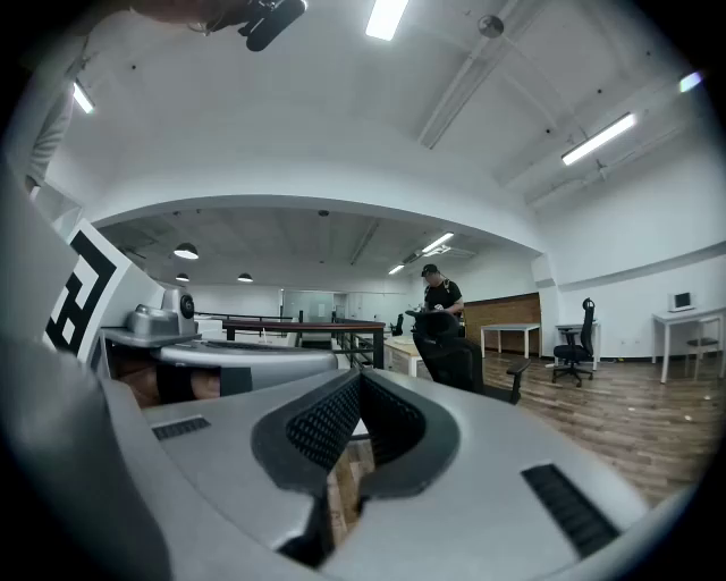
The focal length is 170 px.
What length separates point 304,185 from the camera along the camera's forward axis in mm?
1466

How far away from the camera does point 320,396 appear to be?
2.87 inches

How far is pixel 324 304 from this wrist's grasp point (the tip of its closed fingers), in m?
5.903

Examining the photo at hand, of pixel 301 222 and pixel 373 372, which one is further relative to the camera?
pixel 301 222

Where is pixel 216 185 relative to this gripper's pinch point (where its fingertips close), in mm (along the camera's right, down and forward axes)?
(-1495, -1102, 1156)

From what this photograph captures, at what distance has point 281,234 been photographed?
13.549ft

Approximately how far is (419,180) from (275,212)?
2.969 meters

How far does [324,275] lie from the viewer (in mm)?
5582

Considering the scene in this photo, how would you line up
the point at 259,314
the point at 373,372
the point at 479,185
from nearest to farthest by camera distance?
the point at 373,372 → the point at 479,185 → the point at 259,314

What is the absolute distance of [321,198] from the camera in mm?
1485

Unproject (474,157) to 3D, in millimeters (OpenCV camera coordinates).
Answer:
(1661, -1971, 1927)

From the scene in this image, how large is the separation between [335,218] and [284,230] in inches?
55.64

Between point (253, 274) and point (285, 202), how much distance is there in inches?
178.97

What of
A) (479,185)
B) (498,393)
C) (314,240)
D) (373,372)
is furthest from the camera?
(314,240)

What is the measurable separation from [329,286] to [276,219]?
106.36 inches

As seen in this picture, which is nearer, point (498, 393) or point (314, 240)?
point (498, 393)

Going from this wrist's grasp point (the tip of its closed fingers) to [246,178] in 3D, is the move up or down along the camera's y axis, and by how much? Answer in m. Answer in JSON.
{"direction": "up", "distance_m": 1.152}

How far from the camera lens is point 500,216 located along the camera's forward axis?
2063 mm

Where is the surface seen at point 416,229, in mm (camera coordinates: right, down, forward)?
(1333, -1478, 4081)

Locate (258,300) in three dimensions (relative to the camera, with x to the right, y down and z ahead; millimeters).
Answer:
(-3480, 381, 5125)

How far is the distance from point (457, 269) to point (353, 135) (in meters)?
4.326

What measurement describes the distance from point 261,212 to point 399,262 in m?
4.386

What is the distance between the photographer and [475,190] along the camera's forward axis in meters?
2.005

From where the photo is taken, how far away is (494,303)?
3541 millimetres

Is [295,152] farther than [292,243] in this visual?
No

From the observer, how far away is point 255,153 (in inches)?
54.82

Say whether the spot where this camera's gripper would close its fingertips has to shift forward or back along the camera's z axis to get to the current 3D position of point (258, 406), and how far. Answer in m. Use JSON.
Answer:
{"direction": "back", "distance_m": 0.049}
